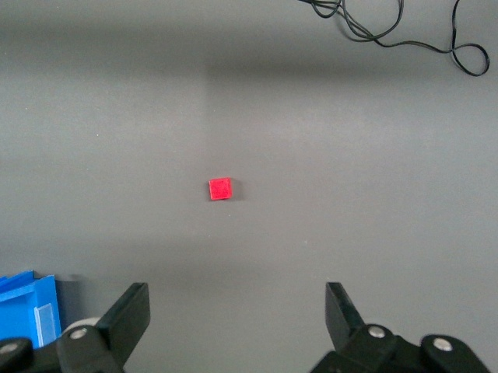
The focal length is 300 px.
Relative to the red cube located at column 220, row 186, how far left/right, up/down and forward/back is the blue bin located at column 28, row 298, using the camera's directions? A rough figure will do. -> Left: 0.39m, down: 0.23m, forward: 0.02m
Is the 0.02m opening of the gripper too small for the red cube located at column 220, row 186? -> Yes
